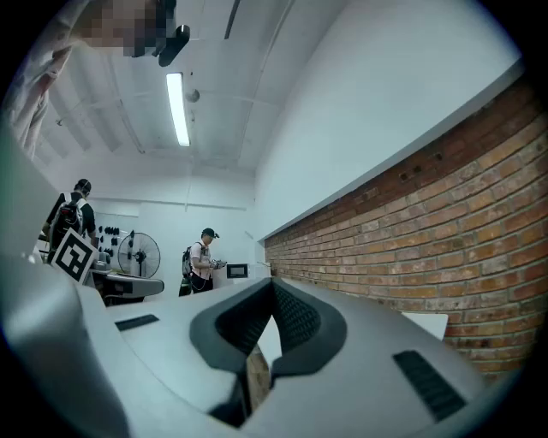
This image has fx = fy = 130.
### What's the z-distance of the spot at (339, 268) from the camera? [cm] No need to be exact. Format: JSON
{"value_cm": 79}

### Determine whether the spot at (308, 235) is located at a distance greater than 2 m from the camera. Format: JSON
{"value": false}

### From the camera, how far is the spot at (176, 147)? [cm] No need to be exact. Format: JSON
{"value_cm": 214}

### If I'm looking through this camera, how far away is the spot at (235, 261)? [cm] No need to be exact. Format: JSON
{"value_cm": 229}

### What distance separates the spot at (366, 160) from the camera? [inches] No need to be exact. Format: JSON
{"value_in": 20}

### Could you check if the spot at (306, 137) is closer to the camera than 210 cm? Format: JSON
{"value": true}

